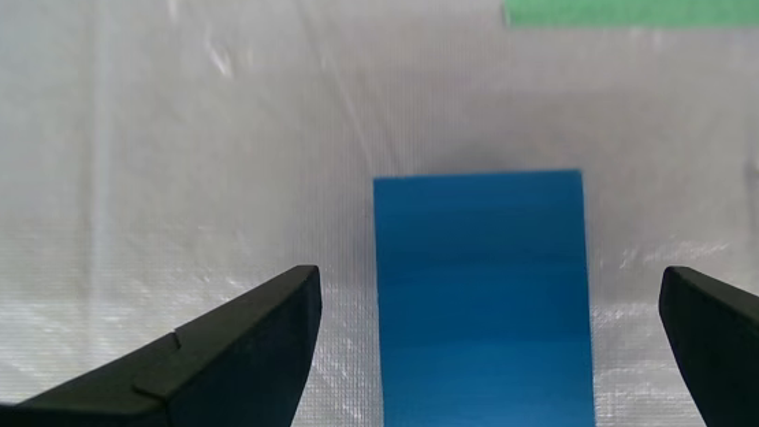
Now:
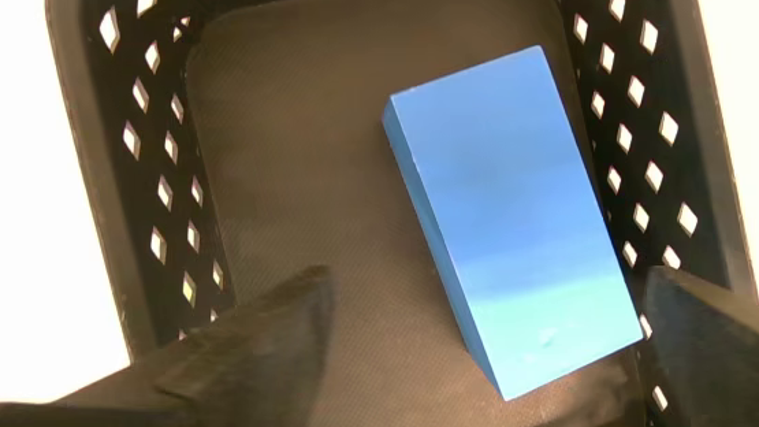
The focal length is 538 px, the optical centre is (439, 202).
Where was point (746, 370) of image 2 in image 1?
on the gripper
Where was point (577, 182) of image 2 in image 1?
moved
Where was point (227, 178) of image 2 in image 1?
out of view
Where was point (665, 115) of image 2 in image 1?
out of view
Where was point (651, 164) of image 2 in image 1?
out of view
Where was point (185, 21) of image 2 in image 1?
out of view
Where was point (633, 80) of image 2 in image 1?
out of view
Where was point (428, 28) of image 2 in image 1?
out of view
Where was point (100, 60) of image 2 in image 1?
out of view
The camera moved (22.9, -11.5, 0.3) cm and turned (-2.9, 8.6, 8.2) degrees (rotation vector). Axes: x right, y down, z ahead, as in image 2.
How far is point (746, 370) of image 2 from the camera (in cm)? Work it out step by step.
In image 1: it moves with the camera, so can't triangulate
Depth by eye ≈ 7.6 cm
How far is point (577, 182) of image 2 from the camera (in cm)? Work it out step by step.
In image 1: it moved, so can't triangulate
Depth by eye ≈ 13.3 cm
